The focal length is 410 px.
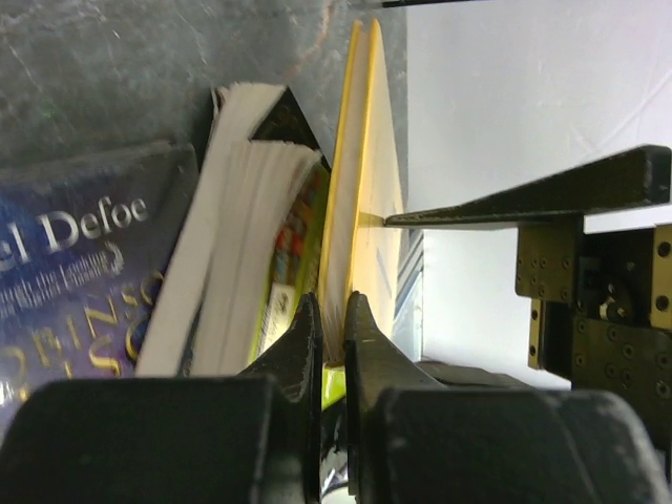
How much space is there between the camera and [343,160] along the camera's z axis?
0.154m

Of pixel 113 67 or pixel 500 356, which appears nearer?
pixel 113 67

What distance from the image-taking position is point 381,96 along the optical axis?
200 mm

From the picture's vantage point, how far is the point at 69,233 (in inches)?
5.18

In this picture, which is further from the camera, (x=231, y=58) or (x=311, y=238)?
(x=231, y=58)

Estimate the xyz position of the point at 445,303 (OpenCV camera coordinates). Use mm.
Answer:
(171, 83, 677)

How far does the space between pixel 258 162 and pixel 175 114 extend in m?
0.049

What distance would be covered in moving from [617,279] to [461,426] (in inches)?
7.35

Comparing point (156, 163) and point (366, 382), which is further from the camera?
point (156, 163)

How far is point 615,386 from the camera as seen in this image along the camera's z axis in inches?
6.45

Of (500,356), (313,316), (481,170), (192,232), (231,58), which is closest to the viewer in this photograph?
(313,316)

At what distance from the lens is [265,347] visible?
0.538 feet

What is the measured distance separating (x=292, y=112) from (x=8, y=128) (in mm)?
110

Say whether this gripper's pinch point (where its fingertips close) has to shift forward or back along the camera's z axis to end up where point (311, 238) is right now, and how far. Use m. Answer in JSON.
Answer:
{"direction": "forward", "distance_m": 0.038}

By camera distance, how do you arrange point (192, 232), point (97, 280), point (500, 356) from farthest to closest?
1. point (500, 356)
2. point (192, 232)
3. point (97, 280)

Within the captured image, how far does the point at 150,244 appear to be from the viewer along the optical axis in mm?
161

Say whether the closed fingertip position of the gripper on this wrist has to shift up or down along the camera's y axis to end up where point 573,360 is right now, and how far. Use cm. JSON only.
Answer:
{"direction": "down", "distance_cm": 3.1}

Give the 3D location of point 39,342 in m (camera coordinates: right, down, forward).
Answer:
(-0.095, 0.028, 0.127)

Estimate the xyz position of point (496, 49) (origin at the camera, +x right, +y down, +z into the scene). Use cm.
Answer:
(16.9, -22.4, 44.8)

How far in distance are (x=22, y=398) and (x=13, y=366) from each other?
0.44 inches

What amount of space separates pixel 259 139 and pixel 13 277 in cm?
10.3

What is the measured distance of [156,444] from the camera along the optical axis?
0.031 metres

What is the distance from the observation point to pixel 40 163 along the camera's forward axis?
0.136 m

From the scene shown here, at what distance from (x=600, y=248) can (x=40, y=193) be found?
0.222 meters

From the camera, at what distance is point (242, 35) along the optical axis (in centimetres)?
21.3

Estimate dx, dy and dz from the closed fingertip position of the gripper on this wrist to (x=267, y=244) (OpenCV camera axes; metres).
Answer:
(-0.028, -0.022, 0.013)

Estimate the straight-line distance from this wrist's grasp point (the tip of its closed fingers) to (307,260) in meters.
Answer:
0.043
